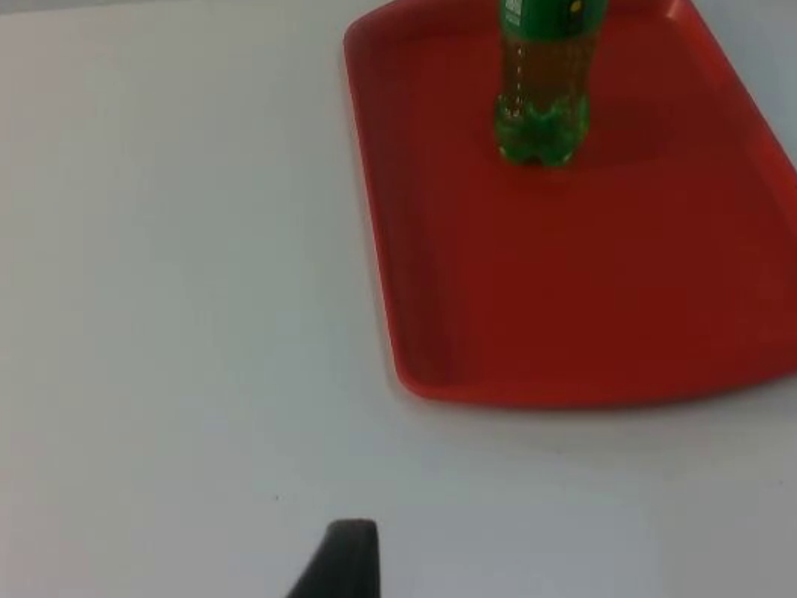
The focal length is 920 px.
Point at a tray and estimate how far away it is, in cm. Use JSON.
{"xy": [622, 298], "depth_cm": 51.3}
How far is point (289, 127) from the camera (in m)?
0.622
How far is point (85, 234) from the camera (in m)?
0.562
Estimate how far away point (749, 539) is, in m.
0.422
